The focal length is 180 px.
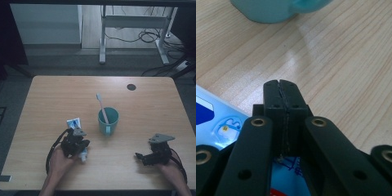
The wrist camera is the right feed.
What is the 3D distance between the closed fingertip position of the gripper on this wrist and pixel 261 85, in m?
0.034

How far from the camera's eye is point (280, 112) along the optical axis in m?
0.082

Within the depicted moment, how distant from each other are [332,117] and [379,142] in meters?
0.039

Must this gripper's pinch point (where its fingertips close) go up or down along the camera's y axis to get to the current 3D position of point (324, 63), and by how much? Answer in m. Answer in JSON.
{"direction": "up", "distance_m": 0.037}

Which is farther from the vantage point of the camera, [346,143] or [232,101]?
[232,101]

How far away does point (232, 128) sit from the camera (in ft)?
0.292

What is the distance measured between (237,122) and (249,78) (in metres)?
0.053

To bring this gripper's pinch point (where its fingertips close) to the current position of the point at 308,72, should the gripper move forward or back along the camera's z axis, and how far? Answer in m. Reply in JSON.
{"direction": "forward", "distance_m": 0.038}

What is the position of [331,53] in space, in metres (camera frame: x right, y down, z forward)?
(0.033, -0.040, 0.165)

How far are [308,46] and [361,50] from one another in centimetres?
5.0

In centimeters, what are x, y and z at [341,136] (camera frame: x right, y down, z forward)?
(1.8, 1.5, 7.0)

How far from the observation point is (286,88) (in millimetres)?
102

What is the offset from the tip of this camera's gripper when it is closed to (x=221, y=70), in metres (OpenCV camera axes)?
(-0.050, -0.029, 0.021)

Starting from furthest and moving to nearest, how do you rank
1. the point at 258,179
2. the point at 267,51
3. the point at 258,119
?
1. the point at 267,51
2. the point at 258,119
3. the point at 258,179

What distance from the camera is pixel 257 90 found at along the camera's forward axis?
136mm

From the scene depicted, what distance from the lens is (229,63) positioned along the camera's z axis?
0.139 metres

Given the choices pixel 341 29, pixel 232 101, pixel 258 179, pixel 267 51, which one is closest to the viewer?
pixel 258 179

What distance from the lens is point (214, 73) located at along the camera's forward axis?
0.435 feet

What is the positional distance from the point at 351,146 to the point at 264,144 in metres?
0.030

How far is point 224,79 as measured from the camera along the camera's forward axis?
0.132 m

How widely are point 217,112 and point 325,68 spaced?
0.324ft

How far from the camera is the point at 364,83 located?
0.524ft

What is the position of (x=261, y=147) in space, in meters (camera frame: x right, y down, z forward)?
(-0.011, 0.017, 0.060)

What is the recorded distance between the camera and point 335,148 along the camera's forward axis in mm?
64

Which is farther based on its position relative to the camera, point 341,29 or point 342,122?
point 341,29

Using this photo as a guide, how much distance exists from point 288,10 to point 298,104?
0.101 meters

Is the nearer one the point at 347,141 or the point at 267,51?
the point at 347,141
